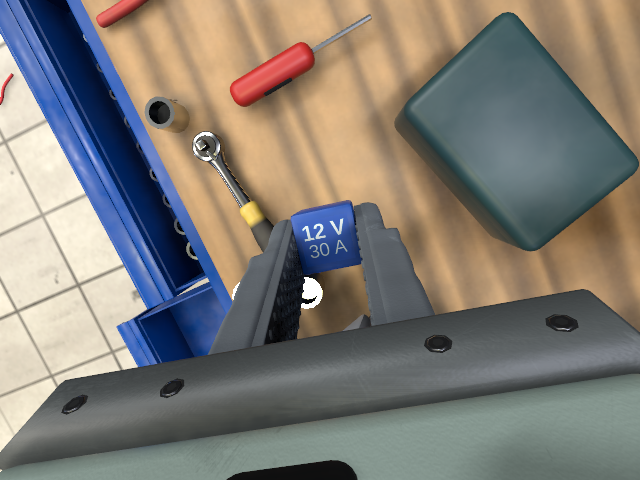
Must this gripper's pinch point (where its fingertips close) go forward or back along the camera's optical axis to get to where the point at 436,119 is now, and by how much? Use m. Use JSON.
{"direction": "forward", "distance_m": 0.138}

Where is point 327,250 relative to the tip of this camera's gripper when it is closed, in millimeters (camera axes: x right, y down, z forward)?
(-1, 8, -21)

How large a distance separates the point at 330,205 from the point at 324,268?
29mm

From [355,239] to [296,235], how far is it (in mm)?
26

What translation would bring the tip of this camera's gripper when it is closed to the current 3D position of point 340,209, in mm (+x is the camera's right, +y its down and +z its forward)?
(4, -10, -23)

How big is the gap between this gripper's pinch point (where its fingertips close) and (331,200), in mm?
260

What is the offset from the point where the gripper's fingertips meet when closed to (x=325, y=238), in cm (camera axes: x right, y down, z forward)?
(-0.2, 0.2, -2.1)

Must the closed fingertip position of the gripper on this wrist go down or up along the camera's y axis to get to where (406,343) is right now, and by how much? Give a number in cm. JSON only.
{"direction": "down", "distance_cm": 2.2}

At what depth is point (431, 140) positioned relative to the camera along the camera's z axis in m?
0.33

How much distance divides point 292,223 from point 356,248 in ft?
0.10

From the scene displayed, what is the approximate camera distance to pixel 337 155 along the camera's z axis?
43.3 centimetres

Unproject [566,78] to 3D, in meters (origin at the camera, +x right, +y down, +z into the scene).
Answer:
(0.204, -0.134, 0.311)

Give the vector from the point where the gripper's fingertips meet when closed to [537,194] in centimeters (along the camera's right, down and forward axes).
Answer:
(18.4, -3.6, 14.0)

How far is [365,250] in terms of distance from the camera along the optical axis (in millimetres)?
132

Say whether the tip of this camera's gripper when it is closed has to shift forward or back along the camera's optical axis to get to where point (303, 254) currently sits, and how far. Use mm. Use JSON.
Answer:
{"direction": "back", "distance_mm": 19}

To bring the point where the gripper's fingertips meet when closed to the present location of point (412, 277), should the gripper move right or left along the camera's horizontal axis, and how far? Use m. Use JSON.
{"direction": "right", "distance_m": 0.022}

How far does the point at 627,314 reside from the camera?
433 millimetres

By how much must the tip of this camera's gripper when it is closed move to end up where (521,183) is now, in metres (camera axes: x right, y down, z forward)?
(0.170, -0.046, 0.140)

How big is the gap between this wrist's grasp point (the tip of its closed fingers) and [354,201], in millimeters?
260

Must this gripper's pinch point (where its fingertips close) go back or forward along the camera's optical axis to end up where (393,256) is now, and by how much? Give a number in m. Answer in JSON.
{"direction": "back", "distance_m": 0.064}
